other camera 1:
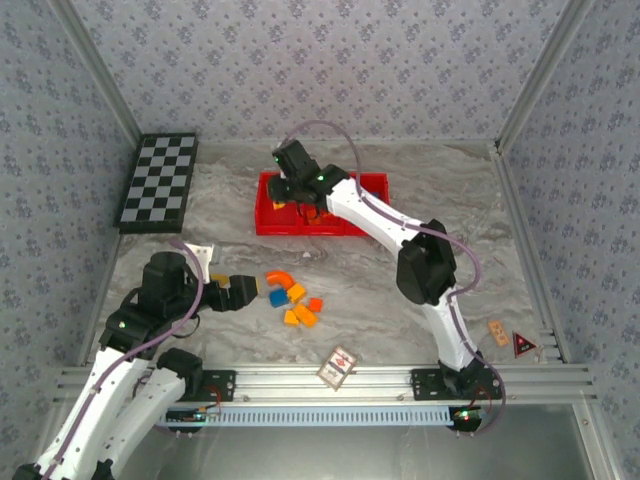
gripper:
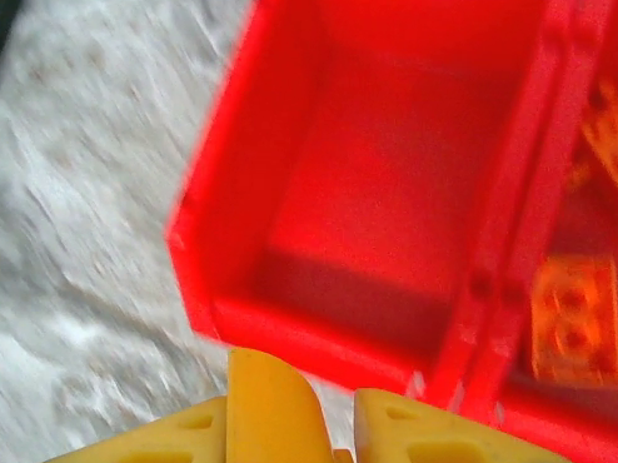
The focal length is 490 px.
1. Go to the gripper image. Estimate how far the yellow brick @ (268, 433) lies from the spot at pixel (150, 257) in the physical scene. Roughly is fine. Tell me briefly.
About 231 millimeters.
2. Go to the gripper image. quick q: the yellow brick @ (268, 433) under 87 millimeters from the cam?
yes
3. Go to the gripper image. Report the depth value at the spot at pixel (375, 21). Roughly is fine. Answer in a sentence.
It's 233 millimeters away.
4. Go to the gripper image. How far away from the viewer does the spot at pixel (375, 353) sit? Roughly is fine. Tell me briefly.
Maybe 197 millimeters.
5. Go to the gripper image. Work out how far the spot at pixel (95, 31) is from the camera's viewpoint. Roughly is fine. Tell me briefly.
About 323 millimeters from the camera.
